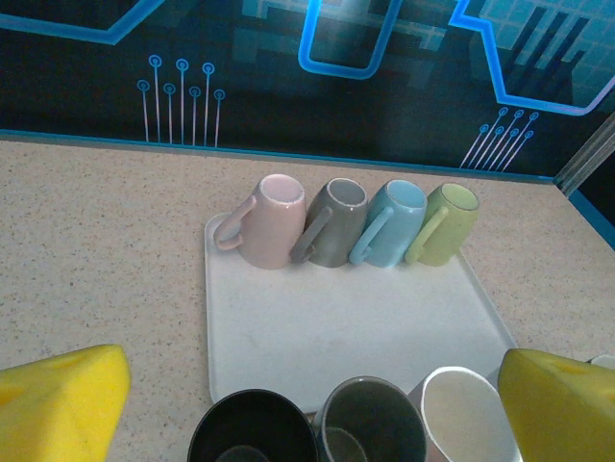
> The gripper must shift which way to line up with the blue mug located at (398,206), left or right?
right
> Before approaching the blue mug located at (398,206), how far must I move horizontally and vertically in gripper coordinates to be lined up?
right by 10.4cm and down by 11.0cm
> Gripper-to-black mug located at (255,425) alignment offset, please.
left by 4.7cm and down by 21.0cm
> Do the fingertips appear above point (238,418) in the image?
yes
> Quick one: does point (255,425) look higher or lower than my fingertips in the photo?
lower
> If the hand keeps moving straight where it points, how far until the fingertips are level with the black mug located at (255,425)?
roughly 13.2cm
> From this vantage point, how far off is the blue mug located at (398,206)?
roughly 46.1cm
